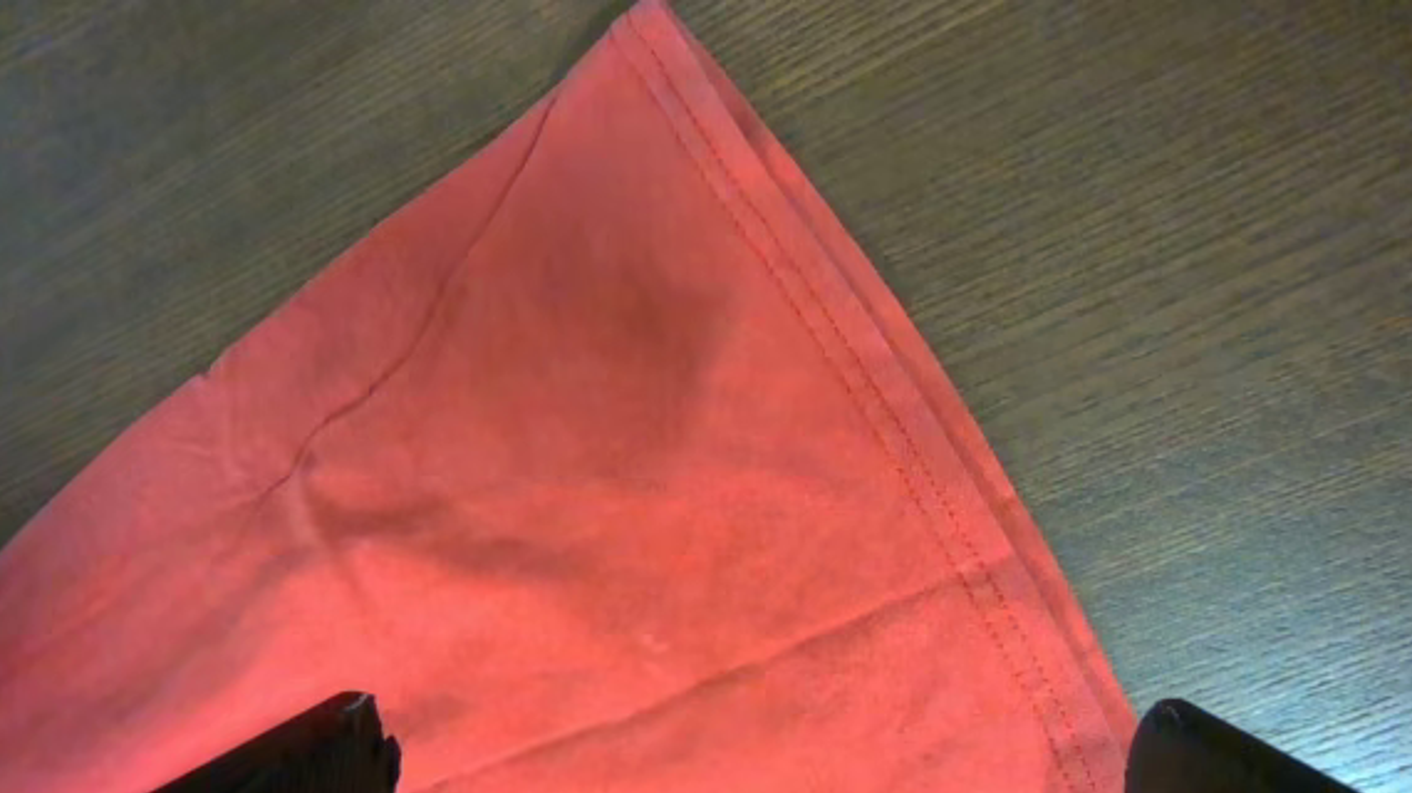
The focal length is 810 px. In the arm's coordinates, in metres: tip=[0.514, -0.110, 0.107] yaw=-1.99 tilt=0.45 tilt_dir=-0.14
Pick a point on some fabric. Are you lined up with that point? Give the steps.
Fabric: pixel (575, 494)
Where the gripper would land: (816, 581)
Offset right in the image ≈ -0.064 m
Offset up in the image ≈ 0.021 m
Image right, in the arm's axes = (cos(yaw), sin(yaw)) = (cos(-1.99), sin(-1.99)) = (-0.407, -0.913)
Image up, in the arm's axes = (-sin(yaw), cos(yaw)) = (0.913, -0.407)
Move = offset right × image right + offset up × image up = -0.064 × (-0.407, -0.913) + 0.021 × (0.913, -0.407) = (0.045, 0.050) m
New position = tip + move = (0.514, -0.110) + (0.045, 0.050) = (0.559, -0.060) m
Length of the move = √(0.045² + 0.050²) = 0.067 m
Lined up (within 0.02 m)? 0.067 ≥ 0.02, so no
